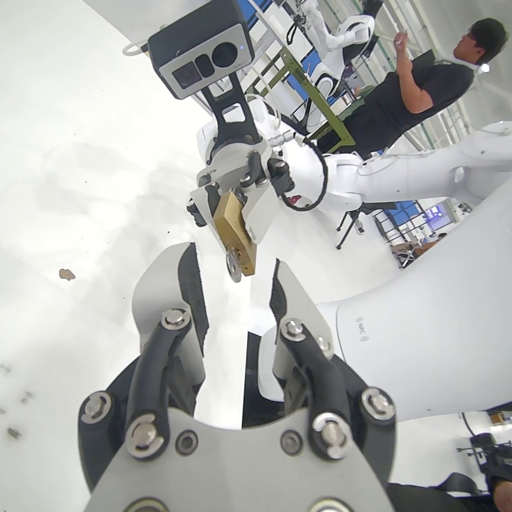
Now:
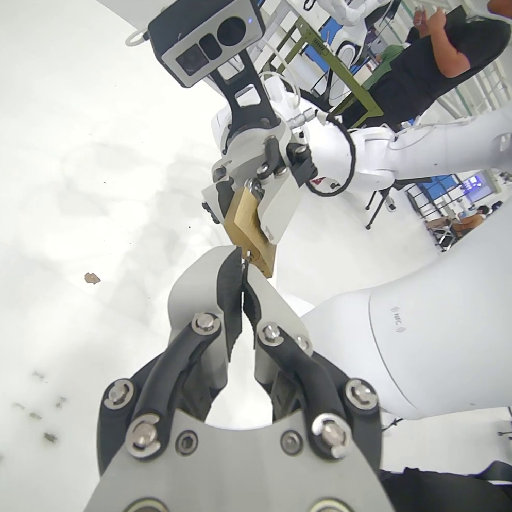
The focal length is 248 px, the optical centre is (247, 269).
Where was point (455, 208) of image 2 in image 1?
[417, 235]
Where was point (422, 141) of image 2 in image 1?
[387, 169]
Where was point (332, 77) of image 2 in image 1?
[310, 106]
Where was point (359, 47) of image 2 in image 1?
[336, 81]
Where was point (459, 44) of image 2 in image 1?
[423, 83]
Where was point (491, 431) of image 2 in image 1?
[450, 447]
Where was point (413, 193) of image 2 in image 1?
[380, 218]
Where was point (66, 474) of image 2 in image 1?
[29, 472]
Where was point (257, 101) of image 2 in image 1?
[242, 119]
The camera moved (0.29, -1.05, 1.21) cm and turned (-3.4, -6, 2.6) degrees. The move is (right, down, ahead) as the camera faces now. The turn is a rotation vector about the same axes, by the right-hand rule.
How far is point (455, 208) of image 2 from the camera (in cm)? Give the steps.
In image 1: (417, 235)
Lens distortion: too large to triangulate
Depth ≈ 448.5 cm
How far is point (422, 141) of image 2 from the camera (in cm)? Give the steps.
In image 1: (387, 169)
Lens distortion: too large to triangulate
Depth ≈ 41.5 cm
